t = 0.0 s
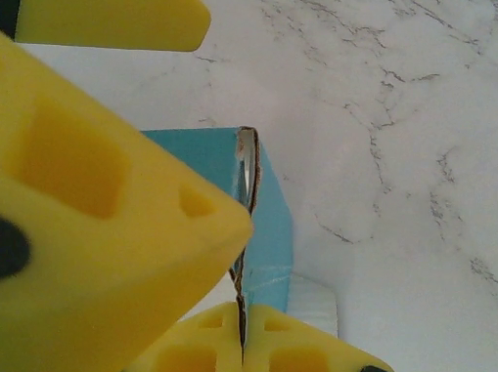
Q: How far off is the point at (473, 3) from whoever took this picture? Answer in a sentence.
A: The point at (473, 3) appears at a camera distance of 21.2 cm.
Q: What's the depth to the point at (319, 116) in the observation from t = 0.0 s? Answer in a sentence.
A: From the lens, the point at (319, 116) in the observation from t = 0.0 s is about 21.1 cm away.
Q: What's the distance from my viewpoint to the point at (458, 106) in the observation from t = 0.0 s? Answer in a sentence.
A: Along the camera's viewing axis, the point at (458, 106) in the observation from t = 0.0 s is 20.0 cm out.
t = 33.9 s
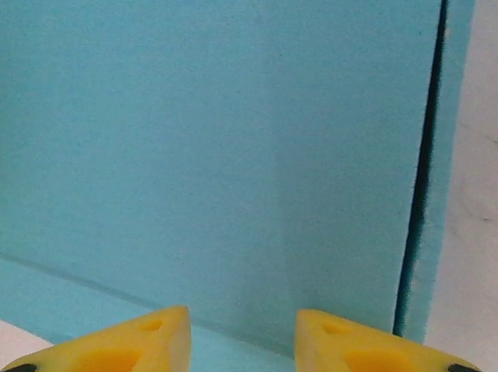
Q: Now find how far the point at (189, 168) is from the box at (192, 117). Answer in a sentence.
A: Going straight from the box at (192, 117) to the point at (189, 168) covers 1.4 cm.
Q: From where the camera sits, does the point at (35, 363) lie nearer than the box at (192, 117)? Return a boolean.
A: True
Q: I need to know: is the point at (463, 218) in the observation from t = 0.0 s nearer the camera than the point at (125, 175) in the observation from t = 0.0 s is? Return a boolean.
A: False
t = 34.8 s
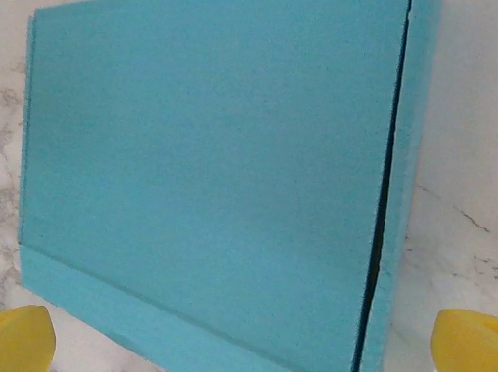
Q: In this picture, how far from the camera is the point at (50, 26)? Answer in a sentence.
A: The depth of the point at (50, 26) is 18.9 cm.
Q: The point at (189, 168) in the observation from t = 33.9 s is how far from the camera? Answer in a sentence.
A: The distance from the camera to the point at (189, 168) in the observation from t = 33.9 s is 10.5 cm.
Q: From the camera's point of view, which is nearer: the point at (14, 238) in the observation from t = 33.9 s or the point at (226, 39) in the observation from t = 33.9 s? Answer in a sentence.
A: Looking at the point at (14, 238) in the observation from t = 33.9 s and the point at (226, 39) in the observation from t = 33.9 s, the camera sits closer to the point at (226, 39) in the observation from t = 33.9 s.
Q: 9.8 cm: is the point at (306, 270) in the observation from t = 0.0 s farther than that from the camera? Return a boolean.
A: True
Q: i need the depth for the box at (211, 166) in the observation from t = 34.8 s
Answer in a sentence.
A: The box at (211, 166) in the observation from t = 34.8 s sits 13.8 cm from the camera.
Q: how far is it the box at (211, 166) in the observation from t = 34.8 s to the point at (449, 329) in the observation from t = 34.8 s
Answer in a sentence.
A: The vector from the box at (211, 166) in the observation from t = 34.8 s to the point at (449, 329) in the observation from t = 34.8 s has a length of 8.7 cm.
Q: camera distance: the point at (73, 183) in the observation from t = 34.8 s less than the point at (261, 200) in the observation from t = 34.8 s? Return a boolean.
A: False
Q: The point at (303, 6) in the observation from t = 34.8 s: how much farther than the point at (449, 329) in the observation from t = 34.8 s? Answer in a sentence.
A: The depth of the point at (303, 6) in the observation from t = 34.8 s exceeds that of the point at (449, 329) in the observation from t = 34.8 s by 2.8 cm.
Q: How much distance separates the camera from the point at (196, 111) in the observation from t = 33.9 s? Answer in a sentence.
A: Looking through the camera, the point at (196, 111) in the observation from t = 33.9 s is about 10.1 cm away.
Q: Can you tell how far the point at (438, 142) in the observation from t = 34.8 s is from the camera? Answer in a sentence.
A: The point at (438, 142) in the observation from t = 34.8 s has a depth from the camera of 12.8 cm.
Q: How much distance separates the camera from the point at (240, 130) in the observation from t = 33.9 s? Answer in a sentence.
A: From the lens, the point at (240, 130) in the observation from t = 33.9 s is about 9.6 cm away.
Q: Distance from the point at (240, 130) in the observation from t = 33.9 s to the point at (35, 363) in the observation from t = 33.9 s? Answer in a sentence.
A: Measured point to point, the point at (35, 363) in the observation from t = 33.9 s and the point at (240, 130) in the observation from t = 33.9 s are 6.4 cm apart.
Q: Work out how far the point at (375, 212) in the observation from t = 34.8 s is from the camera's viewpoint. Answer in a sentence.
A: The z-distance from the camera to the point at (375, 212) in the observation from t = 34.8 s is 10.9 cm.
